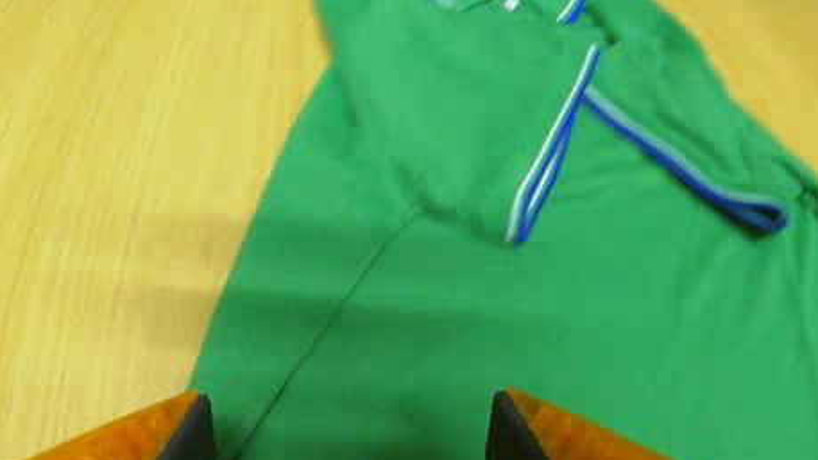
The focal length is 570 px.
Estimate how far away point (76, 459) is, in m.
0.102
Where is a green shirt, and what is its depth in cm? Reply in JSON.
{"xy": [541, 230], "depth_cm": 23.6}
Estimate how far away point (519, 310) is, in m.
0.211
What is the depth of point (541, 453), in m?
0.110
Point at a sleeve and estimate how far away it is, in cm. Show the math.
Position in the image: (462, 77)
Edge pixels: (331, 65), (566, 143)
Span in the image = sqrt((566 - 331)**2 + (143 - 65)**2) = 248 px
Physical span ~ 13.1 cm
Depth = focal length * physical span / span in the image = 570 * 13.1 / 248 = 30.1 cm
